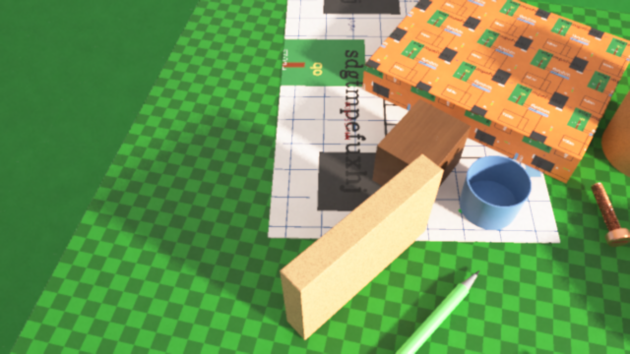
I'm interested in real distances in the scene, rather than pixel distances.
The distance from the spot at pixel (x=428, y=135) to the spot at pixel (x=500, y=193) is 0.104m.
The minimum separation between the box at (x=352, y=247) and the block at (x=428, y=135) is 0.016m.
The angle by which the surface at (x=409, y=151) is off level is 0 deg.
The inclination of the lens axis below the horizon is 55 deg.
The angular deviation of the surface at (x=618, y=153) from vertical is 1 deg.
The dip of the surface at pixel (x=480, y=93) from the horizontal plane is 0 deg.
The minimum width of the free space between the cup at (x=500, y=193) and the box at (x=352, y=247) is 0.045m.
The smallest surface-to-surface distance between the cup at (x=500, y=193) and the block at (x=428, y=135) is 0.021m.
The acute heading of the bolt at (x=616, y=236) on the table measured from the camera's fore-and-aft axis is 3 deg.
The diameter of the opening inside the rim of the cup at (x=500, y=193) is 0.061m.
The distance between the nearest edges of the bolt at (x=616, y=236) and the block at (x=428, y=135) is 0.138m.
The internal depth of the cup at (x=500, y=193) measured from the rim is 0.041m.
